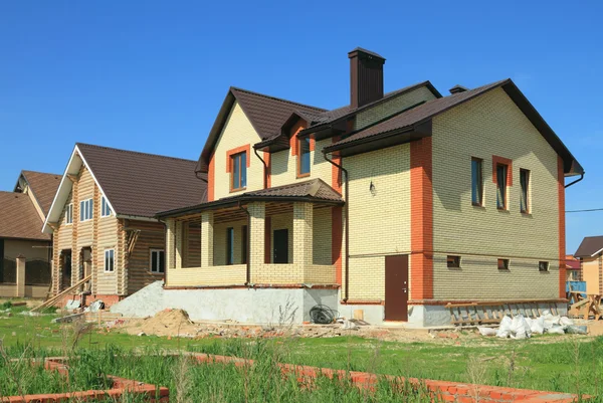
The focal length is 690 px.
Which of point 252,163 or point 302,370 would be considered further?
point 252,163

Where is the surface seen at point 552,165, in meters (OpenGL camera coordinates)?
(9.19, 1.33, -25.12)

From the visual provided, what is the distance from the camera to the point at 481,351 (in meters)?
13.4

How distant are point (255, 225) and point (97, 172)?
555 inches

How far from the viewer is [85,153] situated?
33562mm

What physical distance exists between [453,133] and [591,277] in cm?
3432

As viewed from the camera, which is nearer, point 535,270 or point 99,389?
point 99,389

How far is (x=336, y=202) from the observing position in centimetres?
2183

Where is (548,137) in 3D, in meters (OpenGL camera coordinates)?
(8.95, 2.33, -24.88)

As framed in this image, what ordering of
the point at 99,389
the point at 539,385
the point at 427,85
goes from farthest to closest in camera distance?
the point at 427,85, the point at 539,385, the point at 99,389

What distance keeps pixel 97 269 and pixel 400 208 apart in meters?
18.0

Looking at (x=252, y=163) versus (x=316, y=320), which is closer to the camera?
(x=316, y=320)

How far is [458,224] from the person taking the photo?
2081cm

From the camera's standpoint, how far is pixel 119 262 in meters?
31.0

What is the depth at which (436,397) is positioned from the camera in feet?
20.0

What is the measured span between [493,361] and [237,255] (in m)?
16.4

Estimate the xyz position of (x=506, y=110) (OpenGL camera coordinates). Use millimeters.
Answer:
(6961, 3113, -23344)

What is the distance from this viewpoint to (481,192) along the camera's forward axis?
22.0 m

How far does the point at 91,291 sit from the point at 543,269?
67.3ft

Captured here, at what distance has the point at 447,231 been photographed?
20.4 metres

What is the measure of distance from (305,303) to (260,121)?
8.35m

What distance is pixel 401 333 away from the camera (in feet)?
59.2

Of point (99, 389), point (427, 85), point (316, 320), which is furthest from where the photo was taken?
point (427, 85)
